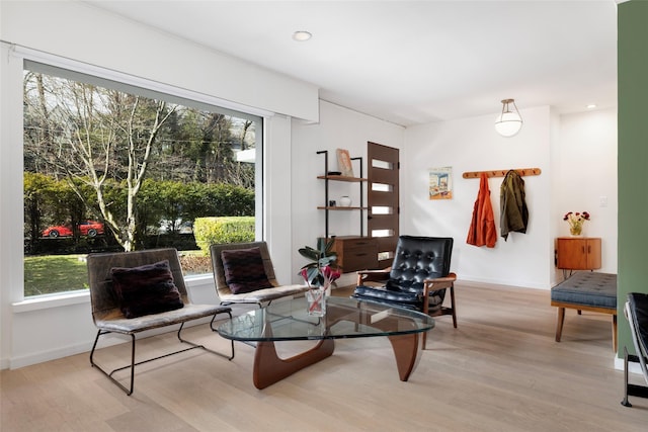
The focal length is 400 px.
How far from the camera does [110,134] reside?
3.60 meters

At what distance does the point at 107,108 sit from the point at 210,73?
989 millimetres

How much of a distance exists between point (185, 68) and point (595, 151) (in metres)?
5.91

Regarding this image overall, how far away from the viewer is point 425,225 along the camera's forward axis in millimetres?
7074

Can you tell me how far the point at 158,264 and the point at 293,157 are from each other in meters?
2.47

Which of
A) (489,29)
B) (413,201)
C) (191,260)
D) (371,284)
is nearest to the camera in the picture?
(489,29)

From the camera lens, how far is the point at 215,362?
2.98m

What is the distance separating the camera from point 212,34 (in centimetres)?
361

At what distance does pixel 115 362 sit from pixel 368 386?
1876 millimetres

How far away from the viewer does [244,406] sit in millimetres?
2295

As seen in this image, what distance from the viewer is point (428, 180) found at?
277 inches

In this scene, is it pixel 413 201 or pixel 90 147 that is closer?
pixel 90 147

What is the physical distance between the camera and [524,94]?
210 inches

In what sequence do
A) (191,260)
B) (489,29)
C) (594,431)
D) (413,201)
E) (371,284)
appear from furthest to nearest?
(413,201), (371,284), (191,260), (489,29), (594,431)

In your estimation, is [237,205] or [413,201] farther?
[413,201]

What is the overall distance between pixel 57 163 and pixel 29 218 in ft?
1.59

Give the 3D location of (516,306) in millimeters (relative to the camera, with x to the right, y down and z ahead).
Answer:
(2276, 1063, 4734)

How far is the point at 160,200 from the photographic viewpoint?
397 cm

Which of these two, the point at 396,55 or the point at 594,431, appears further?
the point at 396,55

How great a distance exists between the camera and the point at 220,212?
4480 mm

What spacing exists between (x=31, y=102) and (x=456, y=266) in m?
5.99

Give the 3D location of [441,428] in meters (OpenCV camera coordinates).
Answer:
(0.60, 1.08, 2.04)

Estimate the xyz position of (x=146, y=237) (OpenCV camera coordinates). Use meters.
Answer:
(-1.71, 0.20, 3.85)
